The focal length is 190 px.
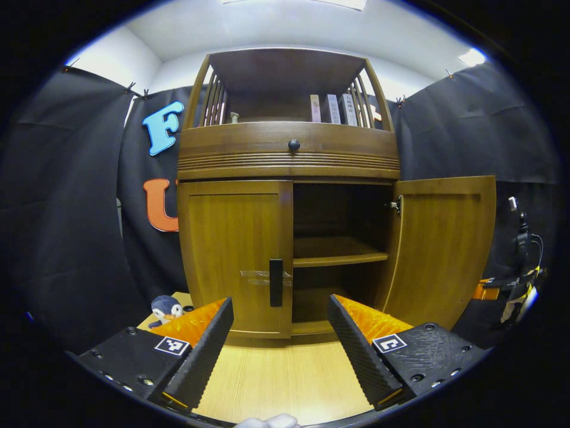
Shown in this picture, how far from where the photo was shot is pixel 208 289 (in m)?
0.41

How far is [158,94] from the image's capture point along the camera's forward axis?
27.07 inches

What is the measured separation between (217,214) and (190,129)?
242mm

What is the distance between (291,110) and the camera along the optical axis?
2.403ft

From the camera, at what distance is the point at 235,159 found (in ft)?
1.25

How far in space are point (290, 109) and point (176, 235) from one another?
0.84 meters

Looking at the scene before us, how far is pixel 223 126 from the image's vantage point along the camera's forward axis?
37.8cm

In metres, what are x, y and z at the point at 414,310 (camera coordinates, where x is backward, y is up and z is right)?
(-0.296, -0.237, 0.285)

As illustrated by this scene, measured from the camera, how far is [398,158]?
39.9cm

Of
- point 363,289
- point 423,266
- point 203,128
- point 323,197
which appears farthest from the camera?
point 323,197

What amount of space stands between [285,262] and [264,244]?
6.6 cm

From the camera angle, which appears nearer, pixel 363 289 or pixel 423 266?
pixel 423 266

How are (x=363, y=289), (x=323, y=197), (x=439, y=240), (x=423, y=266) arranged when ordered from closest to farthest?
(x=439, y=240), (x=423, y=266), (x=363, y=289), (x=323, y=197)

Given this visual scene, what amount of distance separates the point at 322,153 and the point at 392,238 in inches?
11.27

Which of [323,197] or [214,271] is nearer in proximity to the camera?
[214,271]

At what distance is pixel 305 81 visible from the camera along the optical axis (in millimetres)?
598

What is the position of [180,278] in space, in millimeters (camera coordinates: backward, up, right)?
(-815, -372, -530)

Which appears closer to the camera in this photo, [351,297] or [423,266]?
[423,266]

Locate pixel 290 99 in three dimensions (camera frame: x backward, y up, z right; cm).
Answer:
(-72.2, 59.1, 2.8)

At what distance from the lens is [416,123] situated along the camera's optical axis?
880mm

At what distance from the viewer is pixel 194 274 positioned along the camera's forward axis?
0.41 m

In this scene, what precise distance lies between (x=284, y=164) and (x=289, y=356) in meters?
0.61

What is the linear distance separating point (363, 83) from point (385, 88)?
0.81 meters
